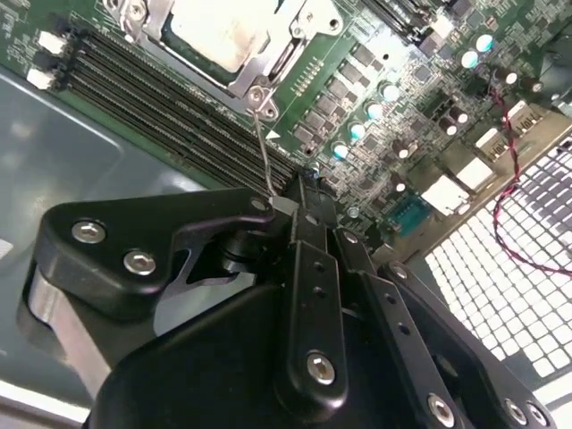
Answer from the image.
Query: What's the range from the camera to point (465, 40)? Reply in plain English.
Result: The estimated depth of point (465, 40) from the camera is 0.180 metres.
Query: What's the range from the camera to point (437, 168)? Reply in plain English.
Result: The estimated depth of point (437, 168) from the camera is 0.197 metres.
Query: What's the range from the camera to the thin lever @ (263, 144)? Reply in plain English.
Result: The estimated depth of the thin lever @ (263, 144) from the camera is 0.206 metres.
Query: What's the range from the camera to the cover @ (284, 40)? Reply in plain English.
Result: The estimated depth of the cover @ (284, 40) from the camera is 0.176 metres.
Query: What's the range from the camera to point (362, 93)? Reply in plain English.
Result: The estimated depth of point (362, 93) from the camera is 0.194 metres.
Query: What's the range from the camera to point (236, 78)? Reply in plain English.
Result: The estimated depth of point (236, 78) from the camera is 0.186 metres.
